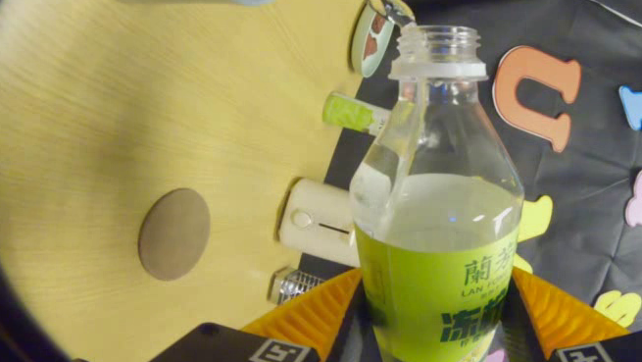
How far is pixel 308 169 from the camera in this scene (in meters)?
0.78

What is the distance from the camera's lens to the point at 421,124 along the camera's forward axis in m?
0.09

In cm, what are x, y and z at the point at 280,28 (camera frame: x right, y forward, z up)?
(-7.0, 37.5, 22.1)

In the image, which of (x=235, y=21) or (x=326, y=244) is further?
(x=326, y=244)

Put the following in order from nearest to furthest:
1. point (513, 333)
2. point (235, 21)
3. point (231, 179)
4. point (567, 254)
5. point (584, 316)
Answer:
point (584, 316), point (513, 333), point (235, 21), point (231, 179), point (567, 254)

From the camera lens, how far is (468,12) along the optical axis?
69.7 centimetres

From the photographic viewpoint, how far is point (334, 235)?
68.9cm

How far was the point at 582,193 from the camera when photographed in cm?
63.9

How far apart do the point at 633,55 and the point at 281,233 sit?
127.7 cm

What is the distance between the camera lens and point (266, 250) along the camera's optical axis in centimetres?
65.8

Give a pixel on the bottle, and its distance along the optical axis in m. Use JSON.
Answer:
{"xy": [437, 216], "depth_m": 0.088}

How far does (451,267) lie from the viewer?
0.292 feet

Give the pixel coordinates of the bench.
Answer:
[99, 108]

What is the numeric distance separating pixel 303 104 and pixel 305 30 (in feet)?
0.56

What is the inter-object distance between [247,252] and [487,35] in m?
0.85

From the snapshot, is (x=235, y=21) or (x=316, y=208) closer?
(x=235, y=21)

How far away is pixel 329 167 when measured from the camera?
0.95m

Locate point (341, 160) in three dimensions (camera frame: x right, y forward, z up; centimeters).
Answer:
(6.1, 93.4, 6.9)

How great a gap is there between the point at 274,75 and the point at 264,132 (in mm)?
103
